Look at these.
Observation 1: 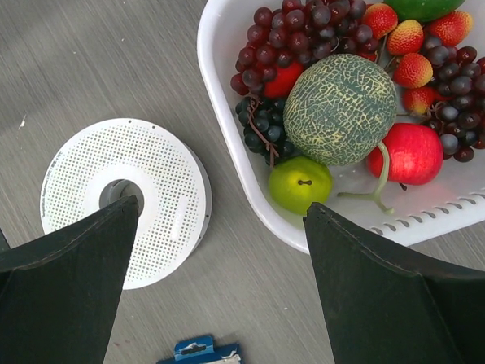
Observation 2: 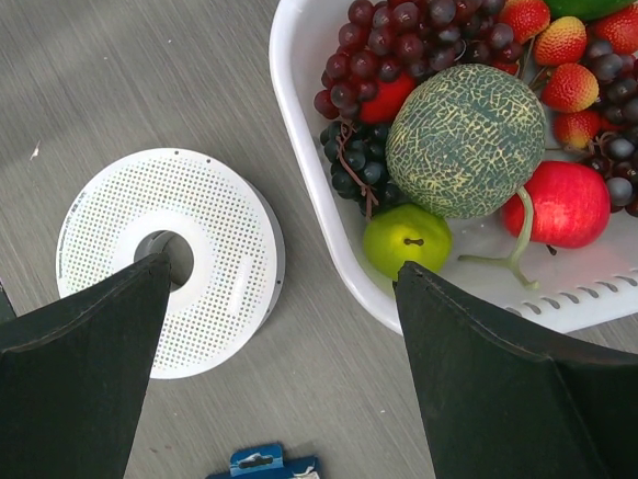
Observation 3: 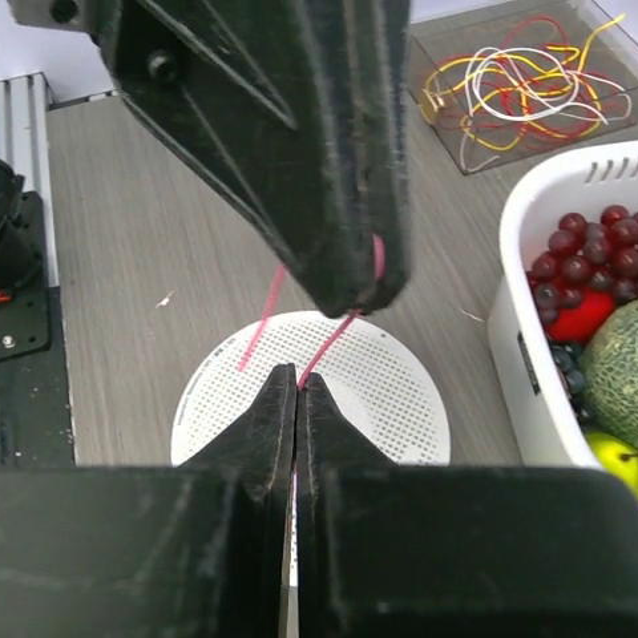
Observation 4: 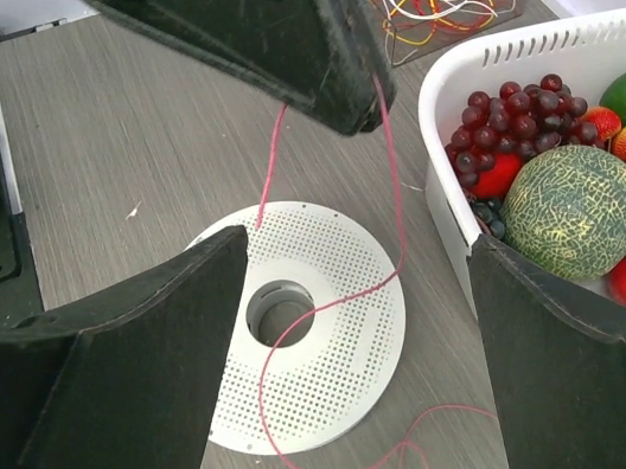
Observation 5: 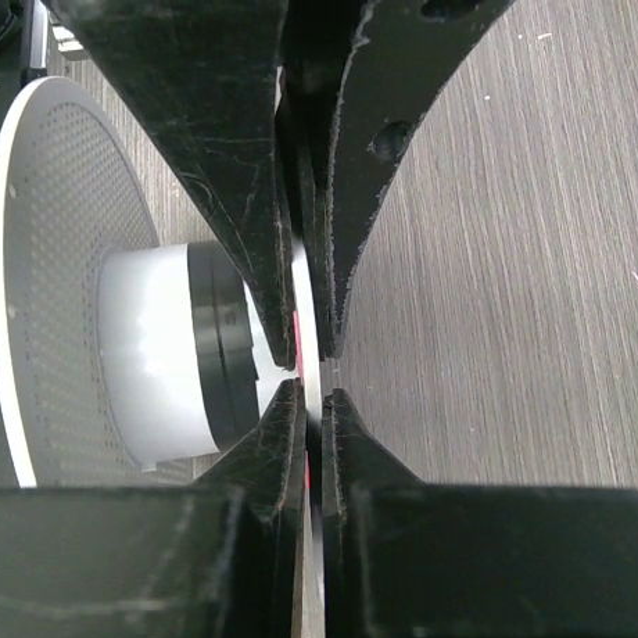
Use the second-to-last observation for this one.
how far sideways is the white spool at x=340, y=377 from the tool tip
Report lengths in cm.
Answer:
left by 1.5cm
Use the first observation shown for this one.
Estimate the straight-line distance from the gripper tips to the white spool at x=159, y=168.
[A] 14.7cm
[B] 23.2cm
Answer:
B
